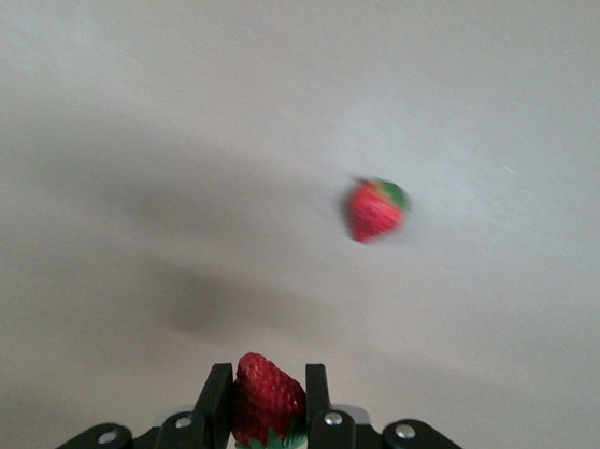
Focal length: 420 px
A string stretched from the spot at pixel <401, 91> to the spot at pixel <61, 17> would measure 201 millimetres.
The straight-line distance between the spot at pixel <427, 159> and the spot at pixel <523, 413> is 179 millimetres.
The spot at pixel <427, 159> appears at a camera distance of 249 millimetres.
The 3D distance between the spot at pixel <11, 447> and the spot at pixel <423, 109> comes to 344 millimetres.
